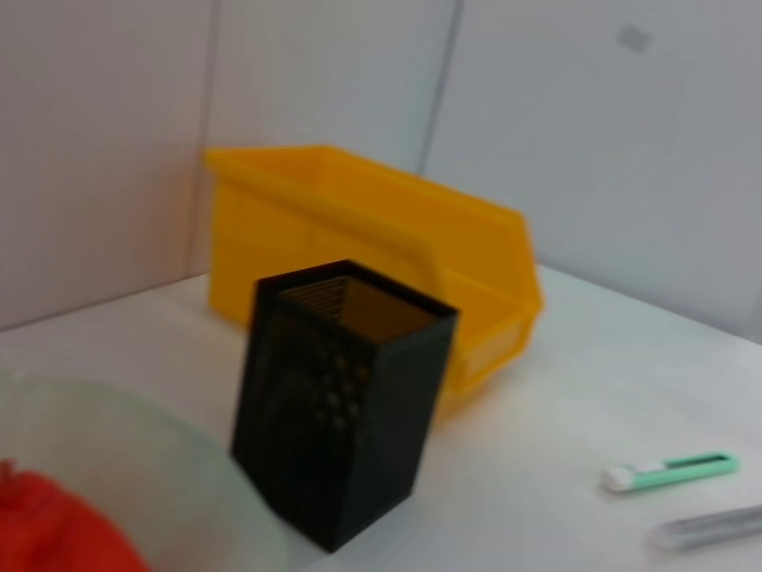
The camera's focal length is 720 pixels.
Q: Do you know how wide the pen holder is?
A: 9.6 centimeters
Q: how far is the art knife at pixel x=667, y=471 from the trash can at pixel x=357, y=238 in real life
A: 23.7 centimeters
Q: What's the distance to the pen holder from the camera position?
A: 31.0 centimeters
